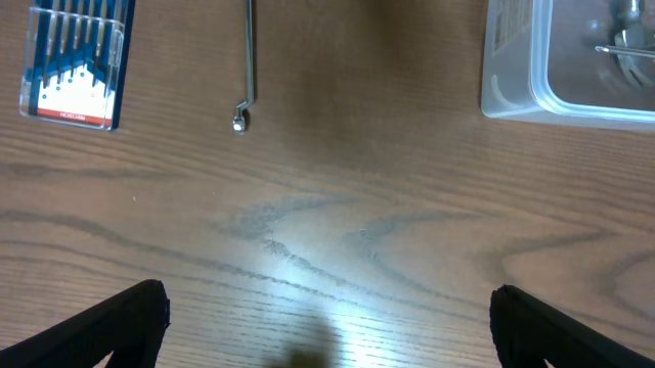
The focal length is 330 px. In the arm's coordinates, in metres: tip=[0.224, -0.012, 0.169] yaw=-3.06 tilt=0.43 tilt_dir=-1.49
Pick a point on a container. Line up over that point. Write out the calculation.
Container: pixel (558, 70)
Going straight down, the gripper lands at: (328, 219)
Offset right in the image ~ 0.186 m
Offset up in the image ~ 0.125 m
Image right, in the arm's axes = (cos(yaw), sin(yaw)) = (cos(-3.06), sin(-3.06)) = (-0.997, -0.082)
Image up, in the arm's axes = (-sin(yaw), cos(yaw)) = (0.082, -0.997)
Move = offset right * image right + offset up * image up = 0.186 * (-0.997, -0.082) + 0.125 * (0.082, -0.997) = (-0.175, -0.140) m
Goal = tip + move = (0.224, -0.012) + (-0.175, -0.140) = (0.049, -0.152) m
Distance to move = sqrt((-0.175)**2 + (-0.140)**2) = 0.224 m
Lined up before moving (within 0.02 m)? 0.224 >= 0.02, so no
